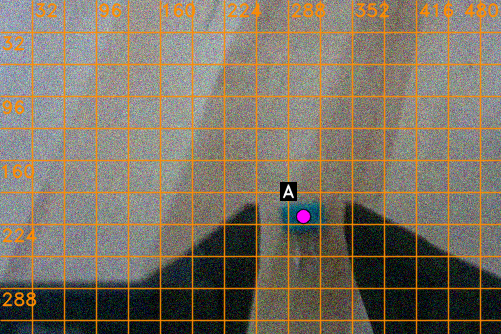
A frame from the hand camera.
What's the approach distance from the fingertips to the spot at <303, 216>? 7 millimetres
